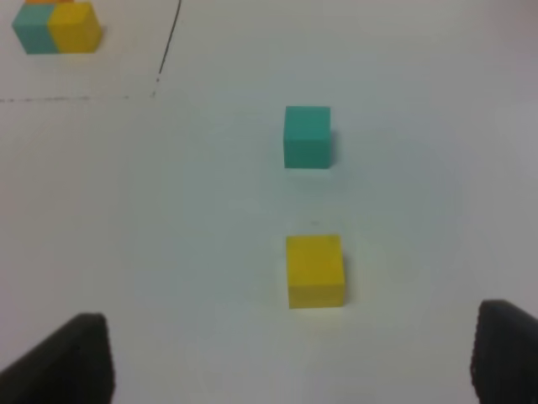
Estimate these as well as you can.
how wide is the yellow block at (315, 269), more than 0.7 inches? yes
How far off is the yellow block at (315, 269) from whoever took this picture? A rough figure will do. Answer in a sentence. The z-distance from the camera to the yellow block at (315, 269) is 14 inches.
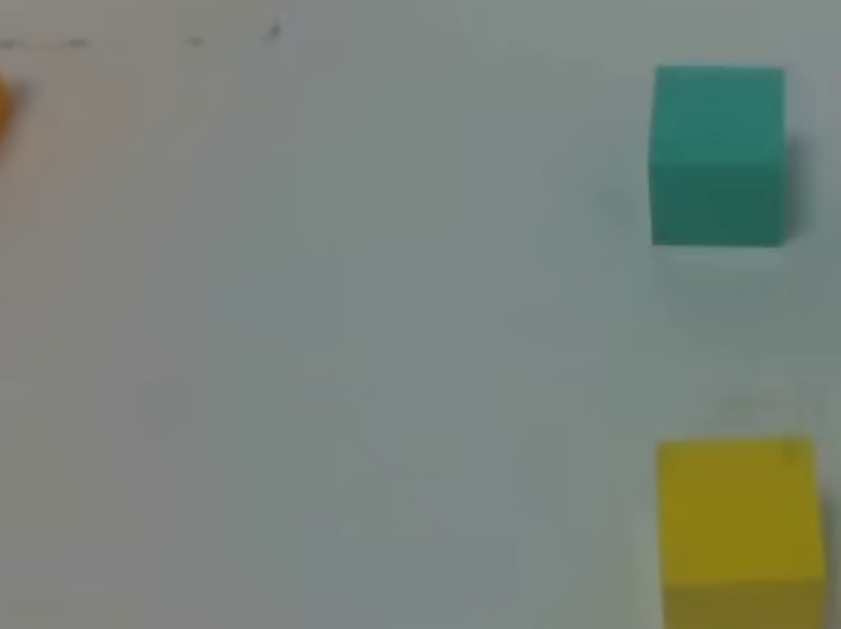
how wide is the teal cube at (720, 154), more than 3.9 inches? no
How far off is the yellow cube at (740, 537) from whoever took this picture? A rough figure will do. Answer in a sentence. The z-distance from the camera to the yellow cube at (740, 537) is 14 inches.
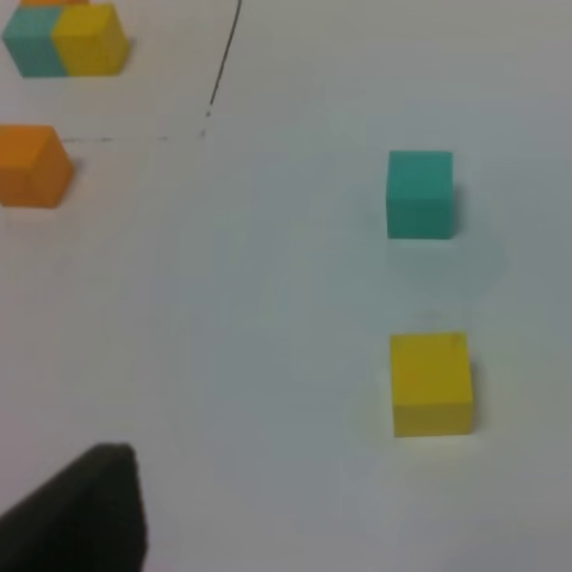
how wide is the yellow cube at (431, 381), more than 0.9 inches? yes
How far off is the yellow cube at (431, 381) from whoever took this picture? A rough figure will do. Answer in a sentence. The z-distance from the camera to the yellow cube at (431, 381) is 14 inches.
